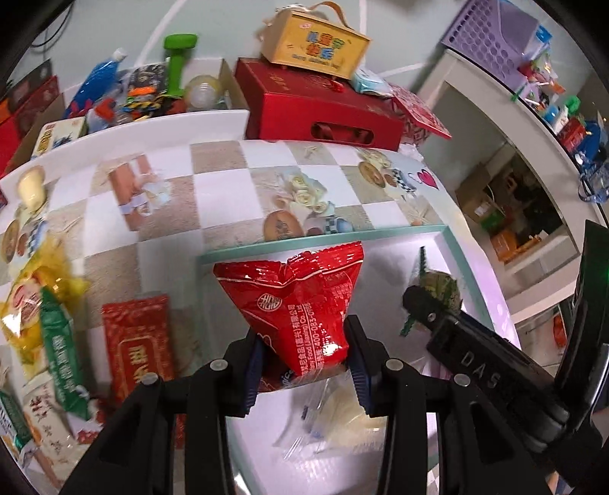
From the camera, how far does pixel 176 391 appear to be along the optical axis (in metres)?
0.067

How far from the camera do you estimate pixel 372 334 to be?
7.72 inches

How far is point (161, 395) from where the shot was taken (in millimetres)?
59

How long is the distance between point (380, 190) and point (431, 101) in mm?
557

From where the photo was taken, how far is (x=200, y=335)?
0.159 m

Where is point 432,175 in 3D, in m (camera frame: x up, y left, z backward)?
(0.176, -0.262, -0.400)

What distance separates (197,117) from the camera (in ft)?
0.727

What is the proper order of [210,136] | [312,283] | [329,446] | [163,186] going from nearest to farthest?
1. [312,283]
2. [329,446]
3. [163,186]
4. [210,136]

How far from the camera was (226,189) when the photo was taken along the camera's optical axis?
0.220m

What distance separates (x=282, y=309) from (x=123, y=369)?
13.3 cm

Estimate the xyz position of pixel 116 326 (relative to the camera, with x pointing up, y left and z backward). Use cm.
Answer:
(-4.9, 14.1, -13.0)

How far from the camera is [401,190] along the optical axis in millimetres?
317

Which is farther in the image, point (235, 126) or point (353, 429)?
point (235, 126)

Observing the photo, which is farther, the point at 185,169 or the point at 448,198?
the point at 448,198

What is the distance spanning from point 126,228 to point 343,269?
19.4cm

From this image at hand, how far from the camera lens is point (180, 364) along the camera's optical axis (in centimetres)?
14.2

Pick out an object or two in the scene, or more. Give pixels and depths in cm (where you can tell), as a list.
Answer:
- red flat packet [139,343]: 13.1 cm
- teal-rimmed tray [324,244]
- red snack bag [301,301]: 9.7 cm
- green packet [63,366]
- checked tablecloth [228,198]: 21.7 cm
- clear wrapper [331,423]

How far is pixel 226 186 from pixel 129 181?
0.109m
